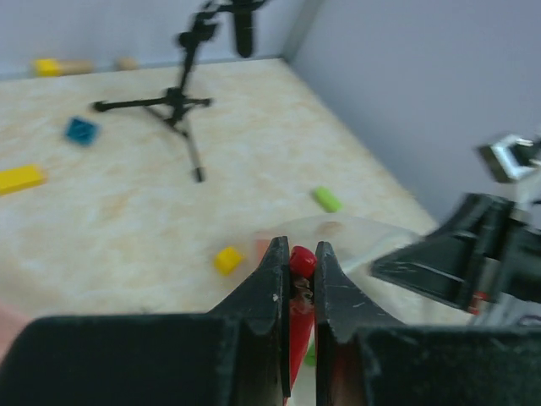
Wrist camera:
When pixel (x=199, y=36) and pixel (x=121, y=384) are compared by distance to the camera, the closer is pixel (x=121, y=384).
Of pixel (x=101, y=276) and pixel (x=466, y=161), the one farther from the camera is pixel (x=466, y=161).
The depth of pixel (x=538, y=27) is 56 centimeters.
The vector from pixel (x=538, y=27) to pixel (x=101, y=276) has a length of 75 centimeters.
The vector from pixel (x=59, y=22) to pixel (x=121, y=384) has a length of 67 centimeters.
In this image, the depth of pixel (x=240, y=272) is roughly 50 centimeters.
